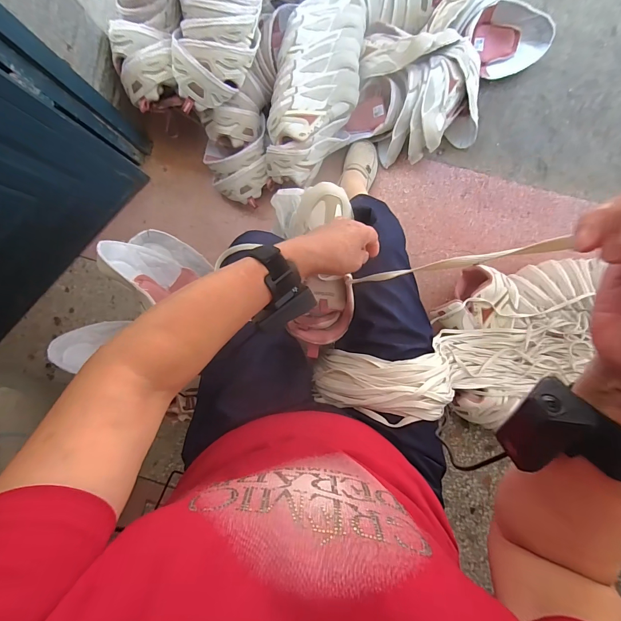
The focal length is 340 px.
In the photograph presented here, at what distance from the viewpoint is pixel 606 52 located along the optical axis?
100.8cm

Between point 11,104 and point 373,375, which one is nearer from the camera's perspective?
point 373,375

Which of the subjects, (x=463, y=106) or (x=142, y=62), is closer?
(x=142, y=62)

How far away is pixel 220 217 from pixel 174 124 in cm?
29.9

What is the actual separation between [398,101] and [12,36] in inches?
29.84

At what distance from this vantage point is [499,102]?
966 mm

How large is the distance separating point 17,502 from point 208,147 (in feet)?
2.89

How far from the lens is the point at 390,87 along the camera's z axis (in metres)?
0.83

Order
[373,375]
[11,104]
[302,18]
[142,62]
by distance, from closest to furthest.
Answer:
[373,375] → [11,104] → [142,62] → [302,18]

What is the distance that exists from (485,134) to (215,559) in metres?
1.12

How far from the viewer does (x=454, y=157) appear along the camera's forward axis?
0.94m

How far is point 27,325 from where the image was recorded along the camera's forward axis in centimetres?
97.1

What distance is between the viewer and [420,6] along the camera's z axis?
0.89 metres

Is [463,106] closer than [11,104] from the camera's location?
No

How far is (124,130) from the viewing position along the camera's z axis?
83.0 centimetres

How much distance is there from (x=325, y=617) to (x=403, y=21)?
1.20 meters

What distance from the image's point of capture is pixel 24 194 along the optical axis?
0.67 metres

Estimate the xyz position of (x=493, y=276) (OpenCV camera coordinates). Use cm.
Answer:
(40.4, -7.6, 75.9)

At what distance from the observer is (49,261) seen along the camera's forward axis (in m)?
0.88

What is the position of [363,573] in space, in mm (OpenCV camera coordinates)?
(29, 145, 192)

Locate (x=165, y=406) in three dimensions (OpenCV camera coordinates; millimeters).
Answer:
(-121, 80, 287)

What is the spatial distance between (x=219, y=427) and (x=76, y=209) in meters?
0.67

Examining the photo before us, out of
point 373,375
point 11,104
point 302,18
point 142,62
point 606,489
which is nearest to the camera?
point 606,489
